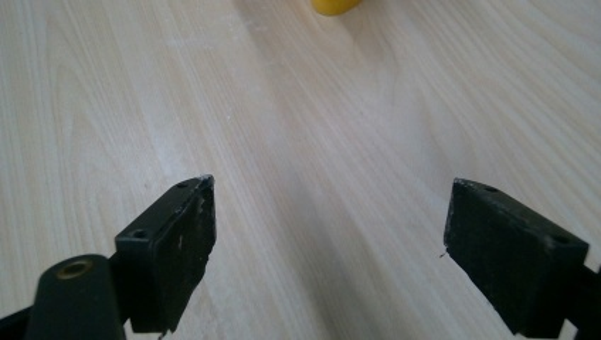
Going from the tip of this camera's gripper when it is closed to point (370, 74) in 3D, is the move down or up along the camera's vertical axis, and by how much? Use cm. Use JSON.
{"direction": "up", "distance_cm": 6.3}

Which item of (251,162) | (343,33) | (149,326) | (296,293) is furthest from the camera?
(343,33)

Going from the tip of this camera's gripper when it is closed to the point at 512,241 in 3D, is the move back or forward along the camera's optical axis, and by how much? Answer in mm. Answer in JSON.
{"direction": "back", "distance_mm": 43}

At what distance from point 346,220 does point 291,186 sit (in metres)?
0.034

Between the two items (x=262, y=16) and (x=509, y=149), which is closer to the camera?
(x=509, y=149)

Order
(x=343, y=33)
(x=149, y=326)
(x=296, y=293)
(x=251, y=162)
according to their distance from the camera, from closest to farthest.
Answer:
(x=149, y=326) → (x=296, y=293) → (x=251, y=162) → (x=343, y=33)

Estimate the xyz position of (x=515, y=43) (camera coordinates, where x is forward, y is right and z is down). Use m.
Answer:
(0.183, 0.129, -0.076)

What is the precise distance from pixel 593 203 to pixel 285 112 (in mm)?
166

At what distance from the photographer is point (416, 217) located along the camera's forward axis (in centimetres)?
15.8

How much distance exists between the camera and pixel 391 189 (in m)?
0.162

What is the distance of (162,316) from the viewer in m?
0.067

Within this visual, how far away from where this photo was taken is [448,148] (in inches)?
6.59

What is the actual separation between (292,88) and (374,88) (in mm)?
48

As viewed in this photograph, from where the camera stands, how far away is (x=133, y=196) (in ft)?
0.563

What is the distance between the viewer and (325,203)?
0.162 m

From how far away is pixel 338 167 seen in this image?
168 mm

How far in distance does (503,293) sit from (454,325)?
3.46 inches

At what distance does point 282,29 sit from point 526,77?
148 mm

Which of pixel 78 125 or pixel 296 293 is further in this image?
pixel 78 125

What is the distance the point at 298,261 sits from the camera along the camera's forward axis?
15.5cm

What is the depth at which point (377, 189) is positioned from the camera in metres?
0.163

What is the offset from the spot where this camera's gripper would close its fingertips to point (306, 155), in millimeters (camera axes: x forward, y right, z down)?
(59, -5, -15)

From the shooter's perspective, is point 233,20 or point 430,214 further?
point 233,20

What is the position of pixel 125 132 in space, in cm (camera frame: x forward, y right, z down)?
(18.4, -10.5, -2.2)

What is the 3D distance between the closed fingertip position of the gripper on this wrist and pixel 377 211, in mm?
59

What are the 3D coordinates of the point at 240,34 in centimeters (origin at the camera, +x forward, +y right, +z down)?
(19.9, -3.9, -8.7)

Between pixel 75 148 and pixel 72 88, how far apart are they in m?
0.043
